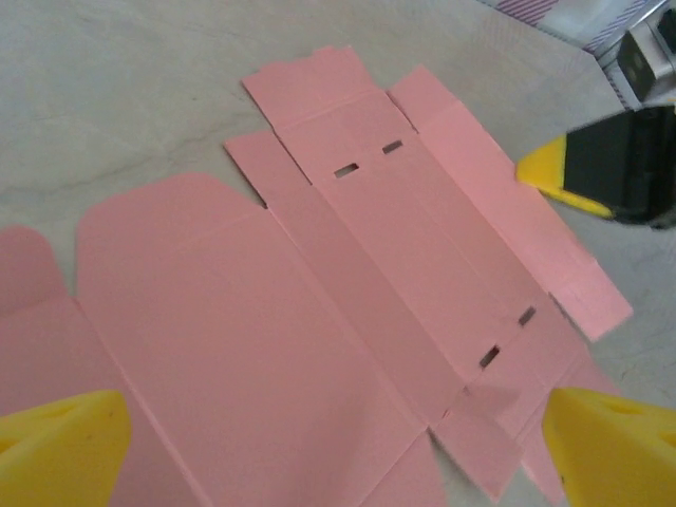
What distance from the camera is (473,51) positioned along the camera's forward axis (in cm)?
44.9

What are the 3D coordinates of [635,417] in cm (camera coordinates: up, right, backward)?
(-2.9, 5.5, -7.4)

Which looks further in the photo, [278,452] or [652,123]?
[652,123]

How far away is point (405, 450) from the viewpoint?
0.20 metres

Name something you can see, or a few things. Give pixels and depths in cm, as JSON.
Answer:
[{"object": "table", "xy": [128, 95], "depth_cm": 22.2}, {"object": "paper box", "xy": [349, 306], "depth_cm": 22.8}]

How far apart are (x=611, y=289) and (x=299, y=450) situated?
244 mm

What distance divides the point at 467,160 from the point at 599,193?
0.319 feet

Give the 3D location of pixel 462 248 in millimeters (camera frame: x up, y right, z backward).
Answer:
(4, 91, -290)

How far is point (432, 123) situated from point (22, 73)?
0.860 feet

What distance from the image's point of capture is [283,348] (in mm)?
200

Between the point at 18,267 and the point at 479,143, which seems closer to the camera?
the point at 18,267

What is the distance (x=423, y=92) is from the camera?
0.34m

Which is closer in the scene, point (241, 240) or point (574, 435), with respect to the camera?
point (574, 435)

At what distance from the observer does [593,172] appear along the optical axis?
0.25 meters

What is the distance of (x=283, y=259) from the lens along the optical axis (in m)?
0.22

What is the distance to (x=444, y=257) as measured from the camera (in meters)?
0.28

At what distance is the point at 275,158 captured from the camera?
0.821 feet

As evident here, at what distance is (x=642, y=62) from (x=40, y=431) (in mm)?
348
